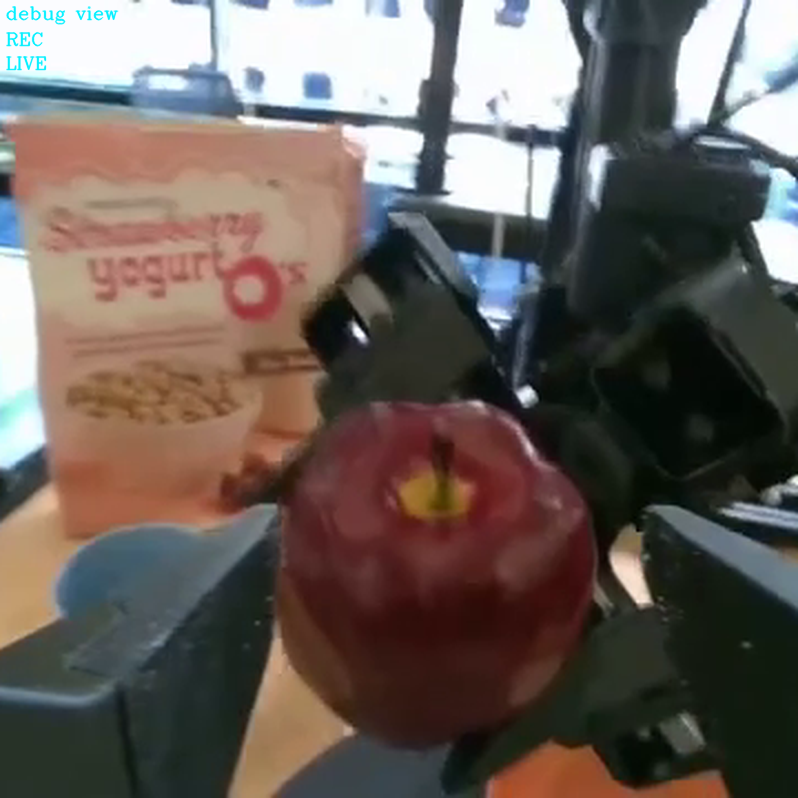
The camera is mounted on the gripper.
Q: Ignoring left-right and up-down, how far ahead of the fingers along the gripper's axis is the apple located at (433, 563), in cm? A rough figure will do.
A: The apple located at (433, 563): 1cm.
